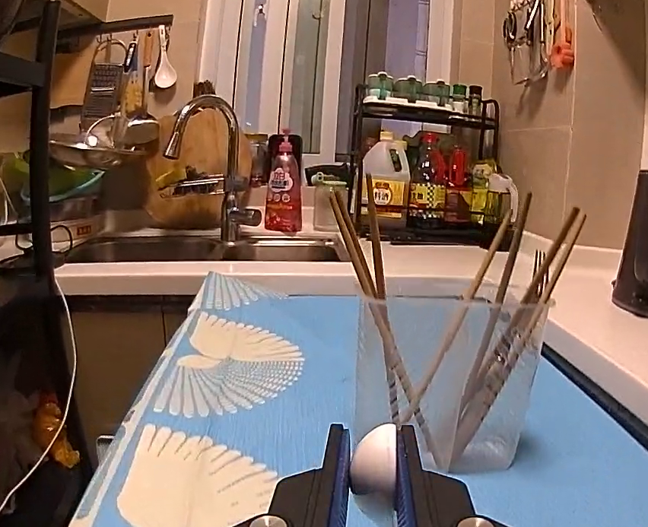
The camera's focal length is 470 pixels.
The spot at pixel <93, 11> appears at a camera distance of 4 feet.
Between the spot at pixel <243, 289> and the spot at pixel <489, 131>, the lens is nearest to the spot at pixel <243, 289>.
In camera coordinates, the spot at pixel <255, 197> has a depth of 4 feet.
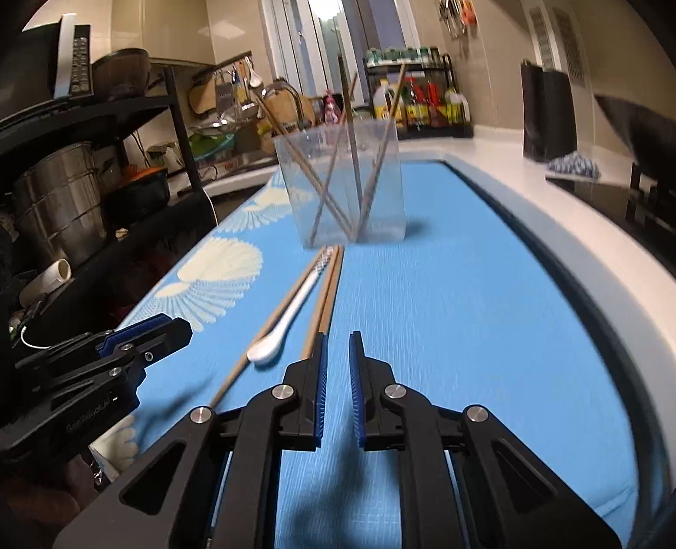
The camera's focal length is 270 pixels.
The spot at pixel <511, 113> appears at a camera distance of 2 feet.
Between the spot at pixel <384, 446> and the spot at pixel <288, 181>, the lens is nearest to the spot at pixel <384, 446>.
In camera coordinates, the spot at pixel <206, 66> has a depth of 3 feet.
